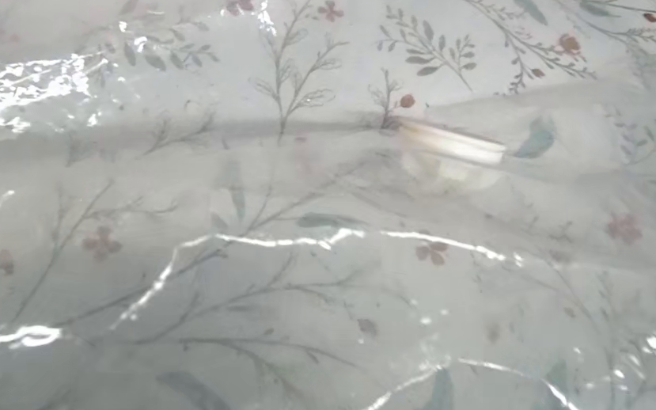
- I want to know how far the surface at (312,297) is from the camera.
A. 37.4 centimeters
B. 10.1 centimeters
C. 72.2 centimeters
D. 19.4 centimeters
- D. 19.4 centimeters
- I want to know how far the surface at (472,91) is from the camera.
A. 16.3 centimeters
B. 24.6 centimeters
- B. 24.6 centimeters
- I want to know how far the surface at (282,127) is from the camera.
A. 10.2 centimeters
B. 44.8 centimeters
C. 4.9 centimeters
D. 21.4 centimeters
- D. 21.4 centimeters
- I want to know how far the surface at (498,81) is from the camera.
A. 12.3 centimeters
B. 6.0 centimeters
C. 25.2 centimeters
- C. 25.2 centimeters
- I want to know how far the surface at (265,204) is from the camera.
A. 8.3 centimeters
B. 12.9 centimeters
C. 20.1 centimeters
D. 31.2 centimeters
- C. 20.1 centimeters
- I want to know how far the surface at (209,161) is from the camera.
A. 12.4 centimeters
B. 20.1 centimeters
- B. 20.1 centimeters
